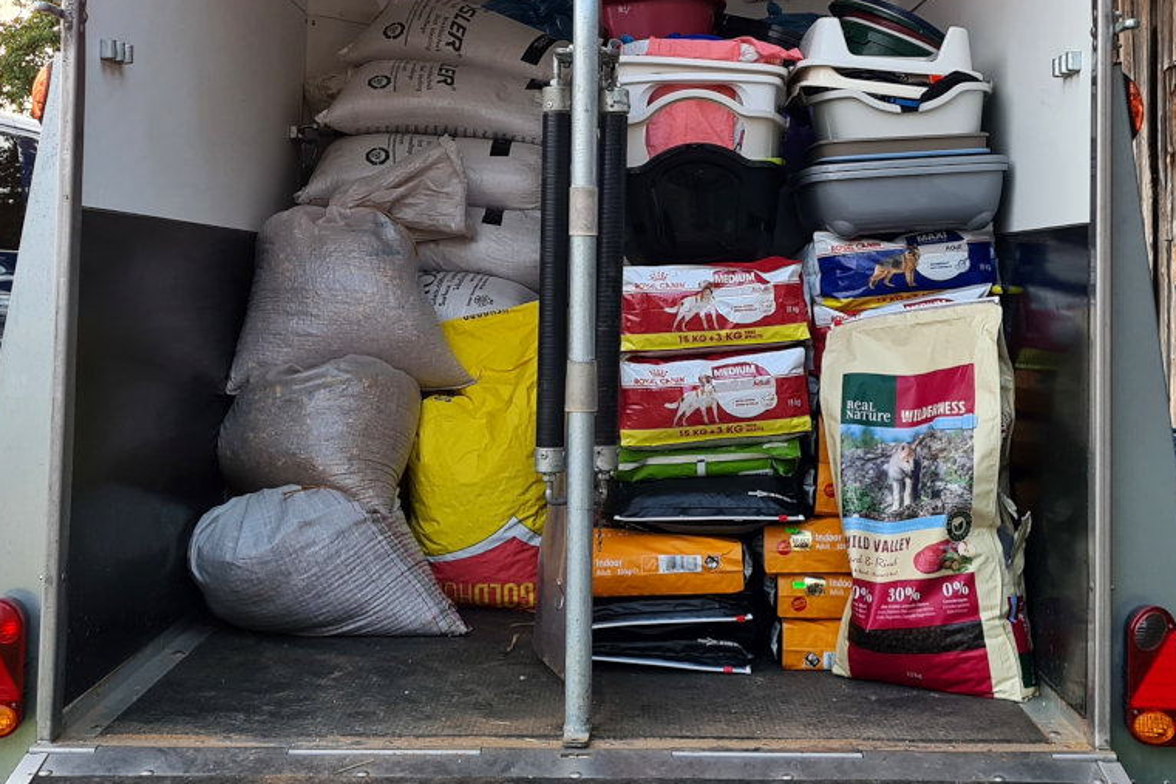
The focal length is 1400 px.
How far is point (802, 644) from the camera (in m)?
2.748
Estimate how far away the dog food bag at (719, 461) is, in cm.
294.1
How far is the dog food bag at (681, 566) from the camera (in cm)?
284.2
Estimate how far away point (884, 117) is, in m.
2.984
